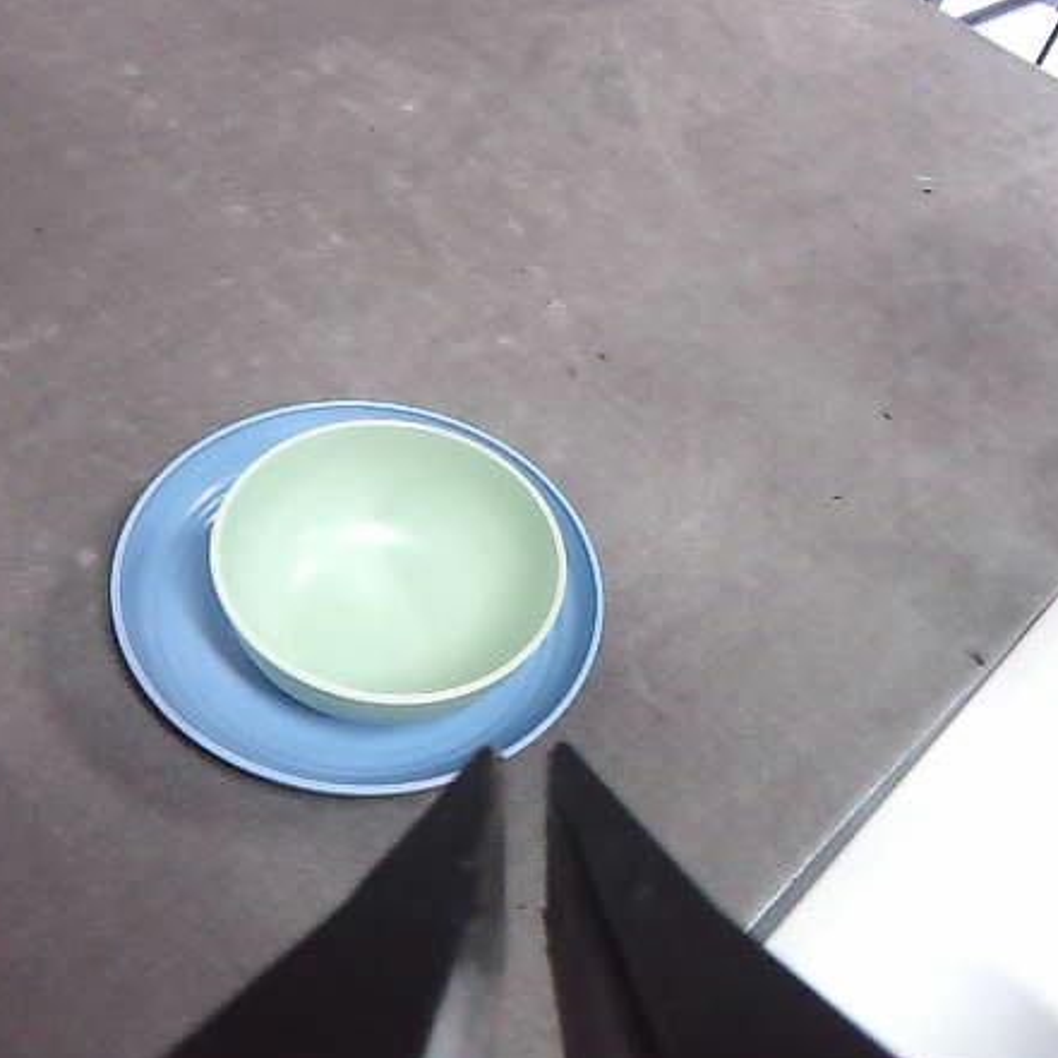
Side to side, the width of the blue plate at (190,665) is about 20.2 cm.
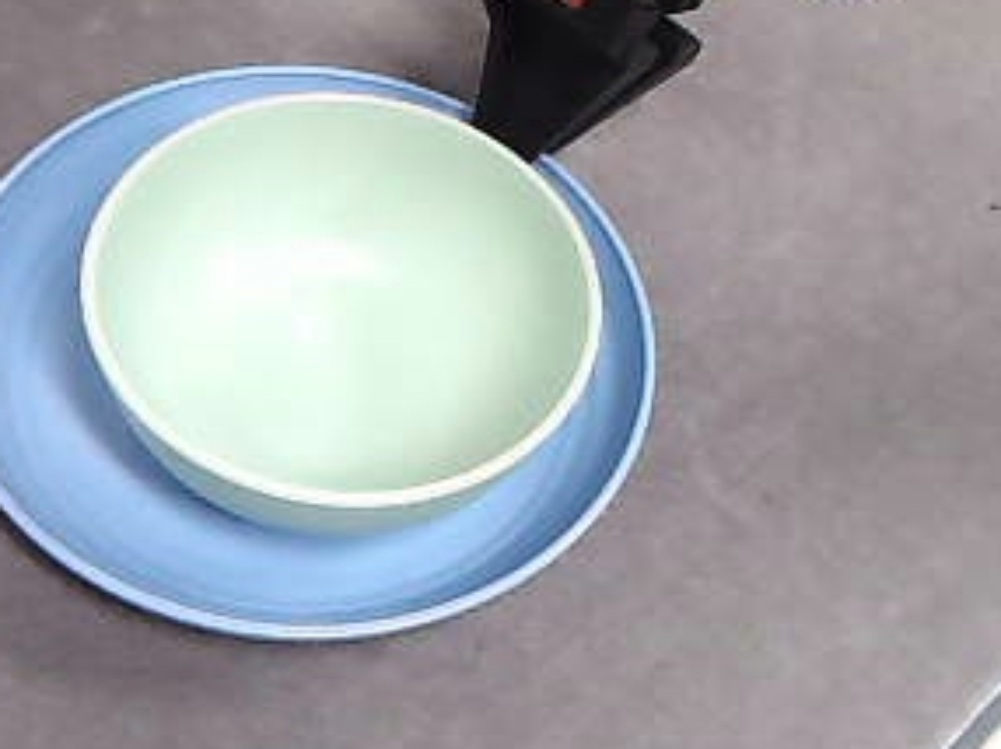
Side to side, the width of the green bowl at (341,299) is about 13.9 cm.
